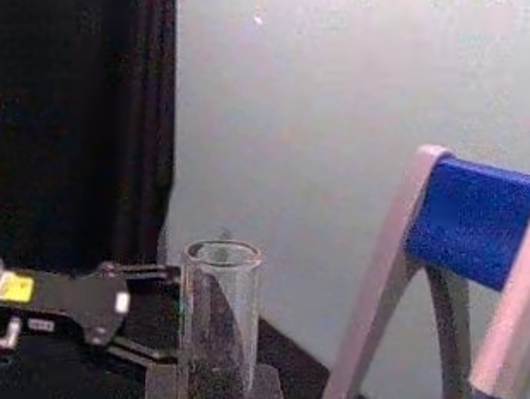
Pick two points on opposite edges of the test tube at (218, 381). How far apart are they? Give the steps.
Actual span: about 1.5 cm
Endpoints: (179, 379), (252, 383)
Span in pixels = sqrt((252 - 179)^2 + (383 - 379)^2) = 73 px
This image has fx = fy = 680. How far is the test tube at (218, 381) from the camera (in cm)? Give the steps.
Depth = focal length * actual span / span in pixels = 680 * 1.5 / 73 = 14.0 cm
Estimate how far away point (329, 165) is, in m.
0.74
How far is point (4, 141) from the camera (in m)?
1.04
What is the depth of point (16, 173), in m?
1.06
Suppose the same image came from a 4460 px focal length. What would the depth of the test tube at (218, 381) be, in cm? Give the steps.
Depth = focal length * actual span / span in pixels = 4460 * 1.5 / 73 = 91.6 cm
